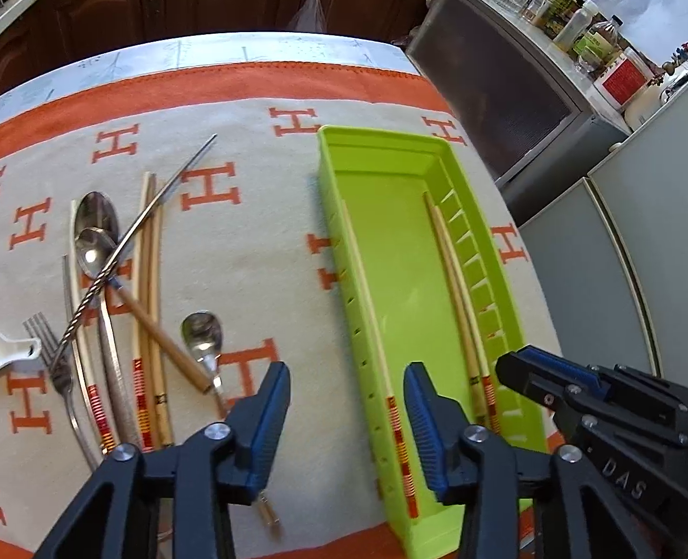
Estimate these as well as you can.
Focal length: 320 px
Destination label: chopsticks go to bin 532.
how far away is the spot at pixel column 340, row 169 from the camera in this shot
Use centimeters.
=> 26 cm.
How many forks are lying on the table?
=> There is one fork on the table.
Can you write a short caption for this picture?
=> Robot grippers reach over a table where chopsticks and cutlery are being sorted into a green tray.
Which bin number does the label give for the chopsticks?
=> Bin 532.
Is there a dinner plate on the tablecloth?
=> No, there is no dinner plate on the tablecloth.
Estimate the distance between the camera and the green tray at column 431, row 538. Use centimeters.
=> 15 cm.
